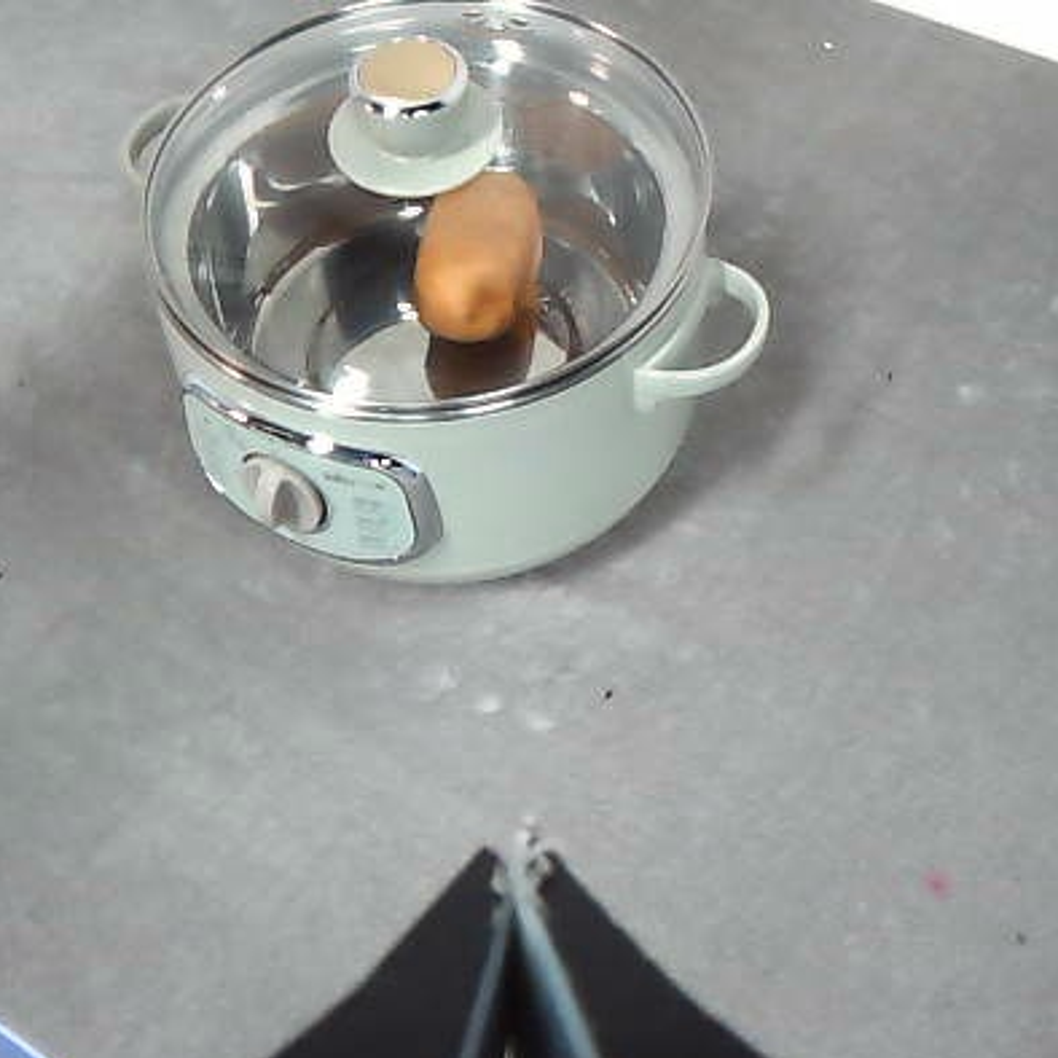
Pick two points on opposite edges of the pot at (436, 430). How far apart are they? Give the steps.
Physical span ~ 23.5 cm
Edges: (180, 384), (713, 185)
Apparent span = sqrt((713 - 180)**2 + (384 - 185)**2) = 569 px
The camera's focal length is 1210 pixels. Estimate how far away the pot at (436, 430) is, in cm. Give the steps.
Distance from the camera = focal length * physical span / apparent span = 1210 * 23.5 / 569 = 50.0 cm
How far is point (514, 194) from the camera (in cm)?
55.5
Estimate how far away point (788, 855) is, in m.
0.50
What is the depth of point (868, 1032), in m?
0.47
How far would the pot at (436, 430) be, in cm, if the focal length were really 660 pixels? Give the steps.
Distance from the camera = focal length * physical span / apparent span = 660 * 23.5 / 569 = 27.3 cm
